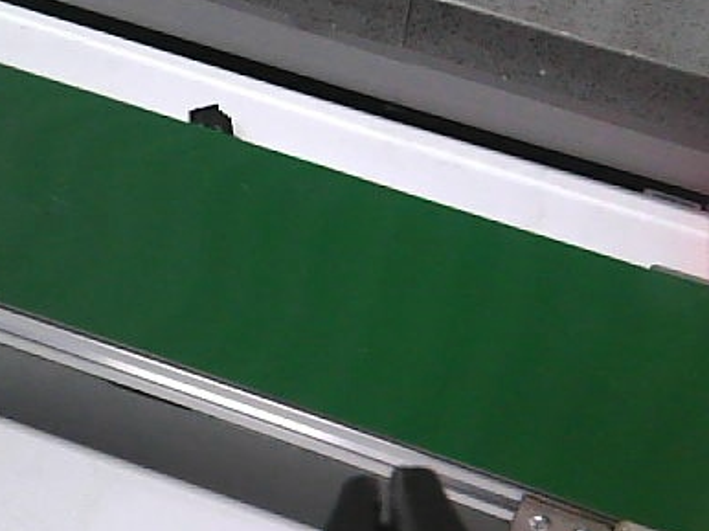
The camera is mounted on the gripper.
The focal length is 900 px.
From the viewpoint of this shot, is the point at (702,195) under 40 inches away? Yes.
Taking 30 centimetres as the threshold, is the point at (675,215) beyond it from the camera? Yes.
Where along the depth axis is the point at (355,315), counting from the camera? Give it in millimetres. 374 millimetres.
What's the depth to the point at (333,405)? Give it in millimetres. 337 millimetres.
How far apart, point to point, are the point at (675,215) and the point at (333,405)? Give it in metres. 0.339 metres.
